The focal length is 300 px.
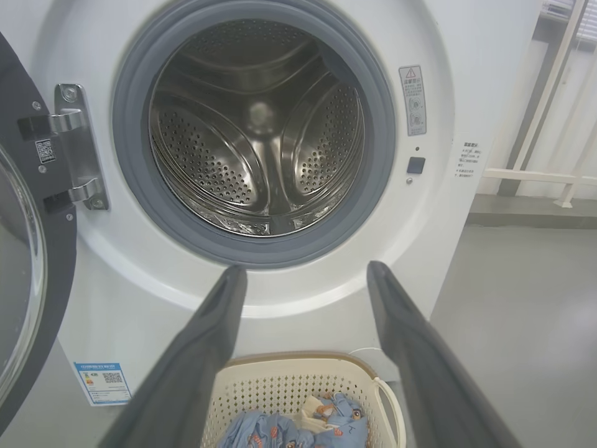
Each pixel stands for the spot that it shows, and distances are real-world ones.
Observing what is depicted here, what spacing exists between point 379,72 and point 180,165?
0.269 metres

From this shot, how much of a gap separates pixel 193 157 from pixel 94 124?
110 mm

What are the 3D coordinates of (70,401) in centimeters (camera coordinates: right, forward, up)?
(-42.6, 55.9, -33.2)

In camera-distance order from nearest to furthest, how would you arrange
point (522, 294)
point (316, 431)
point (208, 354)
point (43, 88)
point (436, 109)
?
point (208, 354), point (43, 88), point (436, 109), point (316, 431), point (522, 294)

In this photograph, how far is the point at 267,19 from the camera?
1.092 feet

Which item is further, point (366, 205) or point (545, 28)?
point (545, 28)

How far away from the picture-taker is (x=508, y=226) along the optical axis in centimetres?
140.5

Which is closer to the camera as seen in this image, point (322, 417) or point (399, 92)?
point (399, 92)

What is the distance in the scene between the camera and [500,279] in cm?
101.0

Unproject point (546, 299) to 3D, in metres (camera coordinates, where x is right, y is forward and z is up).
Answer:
(0.811, 0.920, -0.246)

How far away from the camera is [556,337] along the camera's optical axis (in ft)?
2.533

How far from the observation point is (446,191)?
0.419 meters

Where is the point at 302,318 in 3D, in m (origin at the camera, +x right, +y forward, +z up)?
(0.008, 0.491, -0.155)

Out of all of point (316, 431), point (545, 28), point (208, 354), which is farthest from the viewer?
point (545, 28)

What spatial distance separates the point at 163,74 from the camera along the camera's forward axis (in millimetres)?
340

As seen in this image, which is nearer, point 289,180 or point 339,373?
point 289,180

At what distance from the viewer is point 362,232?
457 mm

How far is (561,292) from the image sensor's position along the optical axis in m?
0.955

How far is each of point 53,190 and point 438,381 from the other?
382 millimetres

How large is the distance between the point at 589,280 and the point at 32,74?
1569mm

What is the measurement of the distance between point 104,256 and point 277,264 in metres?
0.229

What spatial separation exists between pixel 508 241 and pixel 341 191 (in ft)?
3.955

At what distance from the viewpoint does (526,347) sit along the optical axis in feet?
2.412
